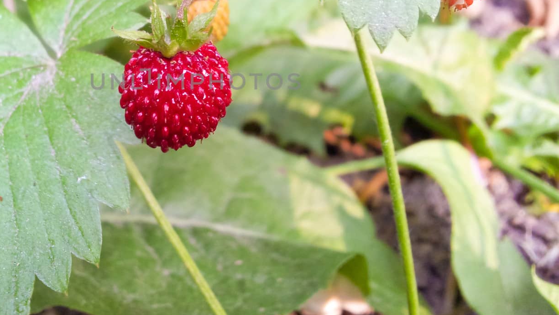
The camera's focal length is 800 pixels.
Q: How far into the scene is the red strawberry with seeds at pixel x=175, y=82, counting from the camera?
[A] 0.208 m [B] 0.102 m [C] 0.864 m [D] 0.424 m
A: B
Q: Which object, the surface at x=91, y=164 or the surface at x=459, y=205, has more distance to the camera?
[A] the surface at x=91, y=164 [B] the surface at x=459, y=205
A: B
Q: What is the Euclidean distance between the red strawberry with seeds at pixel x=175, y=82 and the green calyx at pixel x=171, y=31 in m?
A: 0.007 m.
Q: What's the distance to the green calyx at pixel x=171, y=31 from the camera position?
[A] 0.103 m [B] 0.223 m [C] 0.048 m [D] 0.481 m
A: A
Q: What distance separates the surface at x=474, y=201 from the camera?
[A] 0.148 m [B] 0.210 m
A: A
